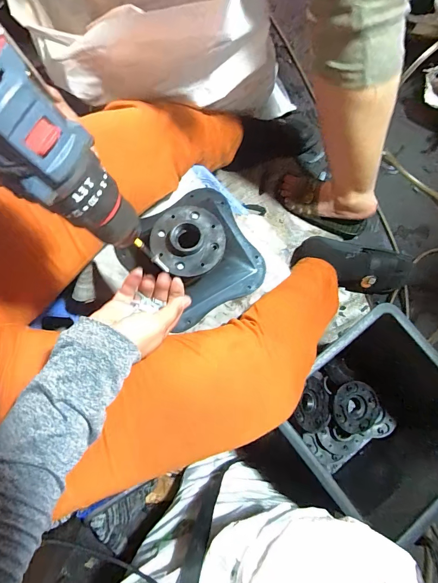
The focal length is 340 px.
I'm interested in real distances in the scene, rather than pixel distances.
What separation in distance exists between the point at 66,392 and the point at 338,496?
40.1 centimetres

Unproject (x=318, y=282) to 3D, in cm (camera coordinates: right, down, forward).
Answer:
(17.4, -1.7, 58.8)

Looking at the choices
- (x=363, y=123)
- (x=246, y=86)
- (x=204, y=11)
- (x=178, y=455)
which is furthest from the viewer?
(x=246, y=86)

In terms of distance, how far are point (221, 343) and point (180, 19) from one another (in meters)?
0.392

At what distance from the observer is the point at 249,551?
43.4 cm

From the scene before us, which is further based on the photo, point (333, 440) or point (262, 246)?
point (333, 440)

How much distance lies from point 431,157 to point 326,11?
570 mm

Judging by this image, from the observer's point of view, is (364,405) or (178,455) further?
(364,405)

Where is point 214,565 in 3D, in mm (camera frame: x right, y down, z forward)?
(-6, 362, 445)

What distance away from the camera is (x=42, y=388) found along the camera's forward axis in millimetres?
292

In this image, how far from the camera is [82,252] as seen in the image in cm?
44.9

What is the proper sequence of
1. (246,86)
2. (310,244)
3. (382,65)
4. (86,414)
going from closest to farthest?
(86,414) < (382,65) < (246,86) < (310,244)

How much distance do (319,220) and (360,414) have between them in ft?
1.401

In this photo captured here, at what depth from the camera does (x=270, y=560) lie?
0.423 meters

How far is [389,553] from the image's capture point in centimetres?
39.0

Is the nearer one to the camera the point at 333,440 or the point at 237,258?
the point at 237,258

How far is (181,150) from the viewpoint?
17.99 inches

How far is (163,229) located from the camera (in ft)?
1.454

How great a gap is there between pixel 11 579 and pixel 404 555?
1.356ft

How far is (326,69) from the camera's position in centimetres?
48.8

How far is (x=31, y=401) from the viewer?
0.292 meters

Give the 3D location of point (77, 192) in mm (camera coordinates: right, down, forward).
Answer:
(-92, -65, 219)

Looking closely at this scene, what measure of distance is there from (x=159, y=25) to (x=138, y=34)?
2.9cm
